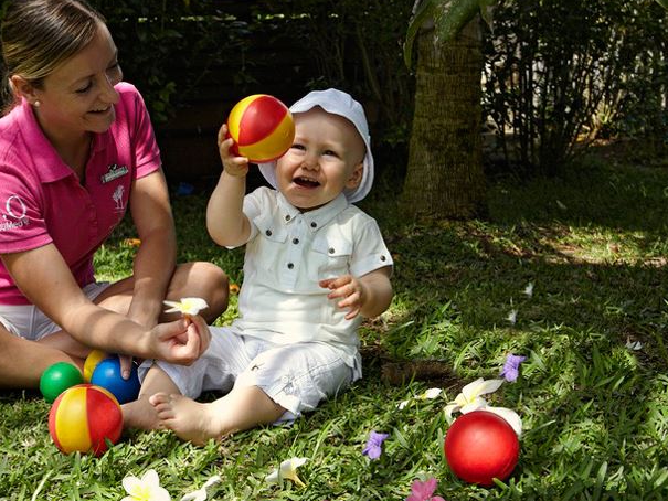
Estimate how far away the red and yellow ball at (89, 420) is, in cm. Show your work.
Edge pixels: (47, 420), (123, 420)
True size ≈ 18.6 cm
Size in pixels = 123 − 47 = 76 px
Focal length ≈ 960 px
Distance = focal length × true size ÷ size in pixels = 960 × 18.6 ÷ 76 = 234.9 cm
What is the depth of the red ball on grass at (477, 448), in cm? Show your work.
Edge pixels: (483, 410), (484, 486)
True size ≈ 16.8 cm
Size in pixels = √((484 − 483)² + (486 − 410)²) = 76 px
Distance = focal length × true size ÷ size in pixels = 960 × 16.8 ÷ 76 = 212.2 cm
